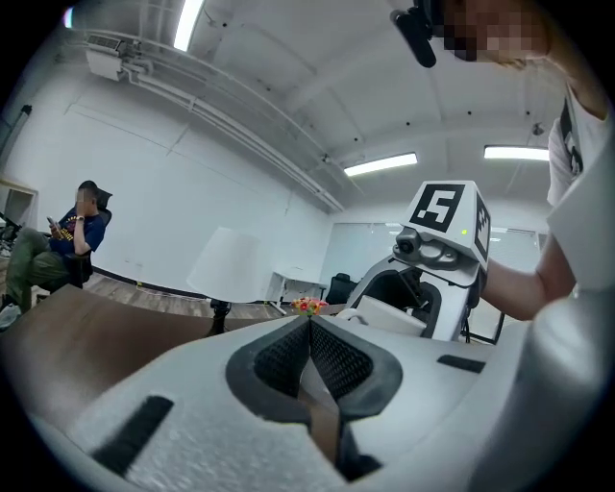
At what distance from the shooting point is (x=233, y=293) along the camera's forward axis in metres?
0.312

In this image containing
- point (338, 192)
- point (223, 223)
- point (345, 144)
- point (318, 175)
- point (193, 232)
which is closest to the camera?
point (193, 232)

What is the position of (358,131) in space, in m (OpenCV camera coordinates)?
(0.987, -2.160, 2.233)

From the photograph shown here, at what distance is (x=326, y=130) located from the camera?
248.7 centimetres

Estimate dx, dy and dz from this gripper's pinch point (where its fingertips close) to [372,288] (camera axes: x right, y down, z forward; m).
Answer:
(0.078, 0.004, 0.066)

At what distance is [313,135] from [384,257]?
2.918 meters

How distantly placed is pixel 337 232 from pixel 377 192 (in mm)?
1370

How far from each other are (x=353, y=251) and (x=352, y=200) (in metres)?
1.378

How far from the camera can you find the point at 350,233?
11.101ft

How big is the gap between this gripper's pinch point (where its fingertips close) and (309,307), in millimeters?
519

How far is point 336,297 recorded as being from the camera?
2807 millimetres

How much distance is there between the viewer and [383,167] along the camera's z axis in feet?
6.354

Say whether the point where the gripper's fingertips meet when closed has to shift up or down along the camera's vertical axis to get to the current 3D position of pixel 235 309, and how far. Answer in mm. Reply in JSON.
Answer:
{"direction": "down", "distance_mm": 1038}

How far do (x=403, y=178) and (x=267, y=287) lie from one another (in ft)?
12.573

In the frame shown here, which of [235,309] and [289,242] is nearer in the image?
[235,309]

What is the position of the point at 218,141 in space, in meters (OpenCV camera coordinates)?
(-1.559, -1.833, 2.002)

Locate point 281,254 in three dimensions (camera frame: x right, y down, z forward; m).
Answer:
(-0.545, 0.195, 3.032)

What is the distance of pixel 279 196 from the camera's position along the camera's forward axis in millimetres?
2940

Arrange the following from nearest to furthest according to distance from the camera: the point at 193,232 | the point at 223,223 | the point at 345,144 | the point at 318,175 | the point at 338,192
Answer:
the point at 193,232, the point at 223,223, the point at 345,144, the point at 318,175, the point at 338,192

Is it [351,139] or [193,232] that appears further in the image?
[351,139]

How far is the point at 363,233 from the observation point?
3.121 m

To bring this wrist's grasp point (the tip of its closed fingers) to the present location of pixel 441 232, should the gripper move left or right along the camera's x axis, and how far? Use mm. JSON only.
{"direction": "right", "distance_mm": 110}

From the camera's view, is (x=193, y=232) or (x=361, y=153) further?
(x=361, y=153)

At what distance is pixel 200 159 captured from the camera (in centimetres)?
185.2

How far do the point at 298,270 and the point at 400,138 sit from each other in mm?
3111

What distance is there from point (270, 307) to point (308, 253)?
1526mm

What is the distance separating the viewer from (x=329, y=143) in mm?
2816
